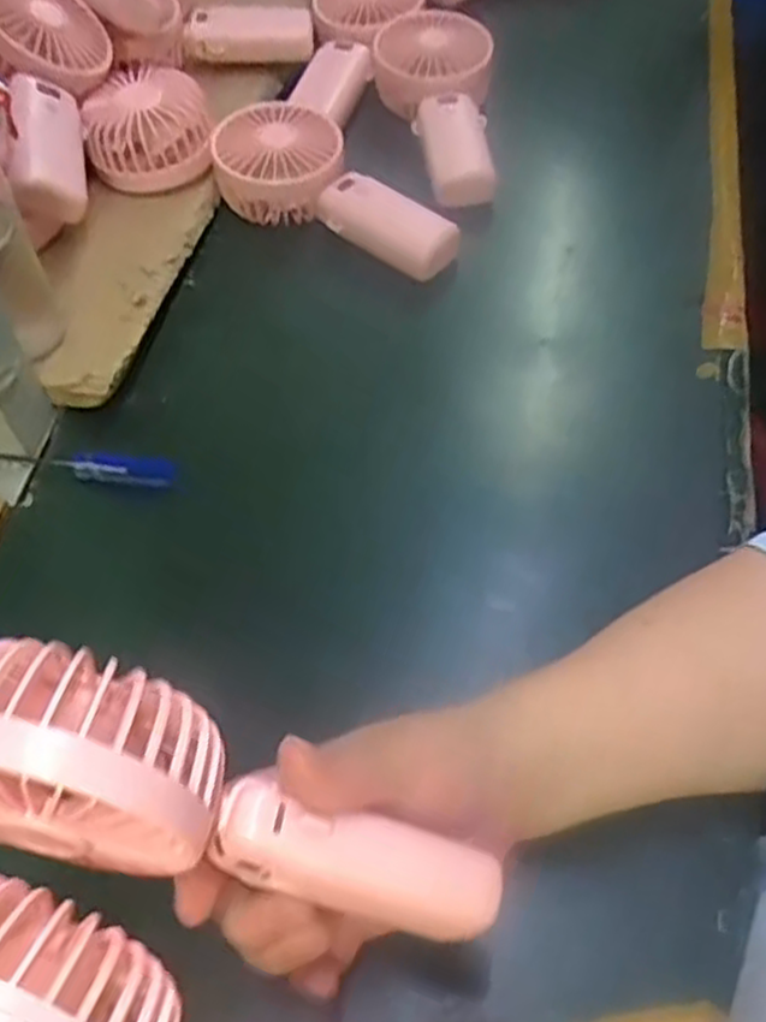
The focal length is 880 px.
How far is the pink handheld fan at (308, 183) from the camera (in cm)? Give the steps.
Opposite edges: (211, 141), (458, 228)
Real span ≈ 17.5 cm
Span in the image = √((458 - 211)² + (228 - 141)²) = 262 px
Depth = focal length · real span / span in the image = 880 · 17.5 / 262 = 58.8 cm
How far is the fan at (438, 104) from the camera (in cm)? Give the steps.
Opposite edges: (438, 10), (441, 208)
Real span ≈ 14.4 cm
Span in the image = √((441 - 438)² + (208 - 10)²) = 198 px
Depth = focal length · real span / span in the image = 880 · 14.4 / 198 = 64.0 cm
